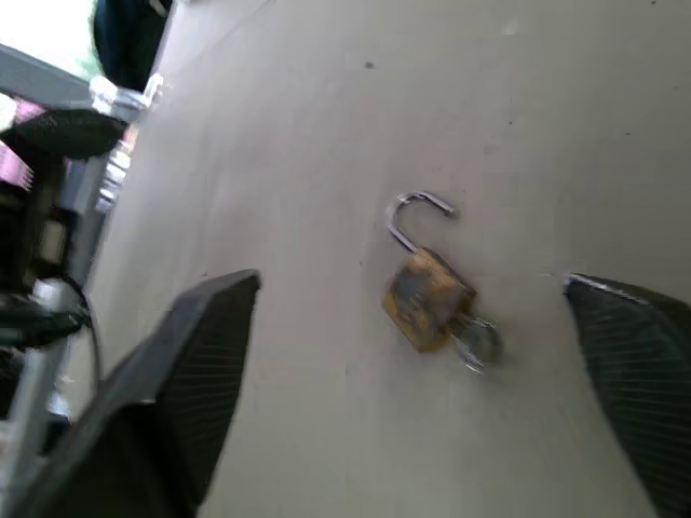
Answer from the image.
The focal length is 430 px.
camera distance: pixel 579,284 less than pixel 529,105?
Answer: Yes
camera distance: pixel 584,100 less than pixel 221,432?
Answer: No
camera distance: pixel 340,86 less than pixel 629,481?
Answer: No
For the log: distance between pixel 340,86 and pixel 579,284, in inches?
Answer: 5.5
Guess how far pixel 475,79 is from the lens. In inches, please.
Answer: 5.3
